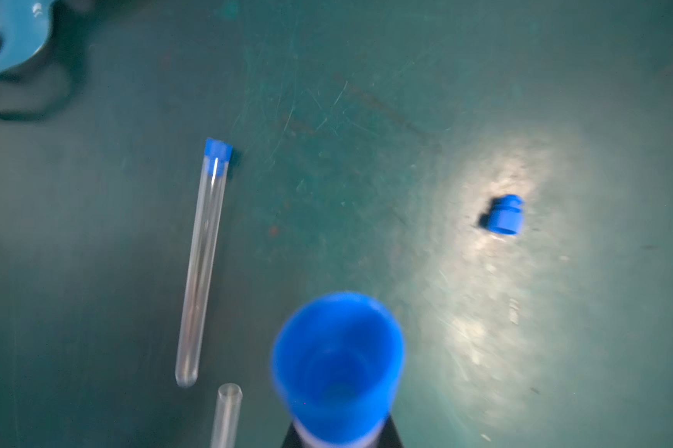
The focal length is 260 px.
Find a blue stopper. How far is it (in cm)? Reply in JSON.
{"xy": [506, 213], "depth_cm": 14.9}
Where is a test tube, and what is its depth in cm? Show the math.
Position in the image: (217, 152)
Opposite edges: (182, 387), (219, 141)
Apparent size = √((219 - 182)² + (387 - 141)²) = 249 px
True size ≈ 16.6 cm
Depth = focal length · true size / apparent size = 260 · 16.6 / 249 = 17.3 cm
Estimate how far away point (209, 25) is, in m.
0.168
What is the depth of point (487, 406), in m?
0.166
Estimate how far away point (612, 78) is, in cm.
14.5
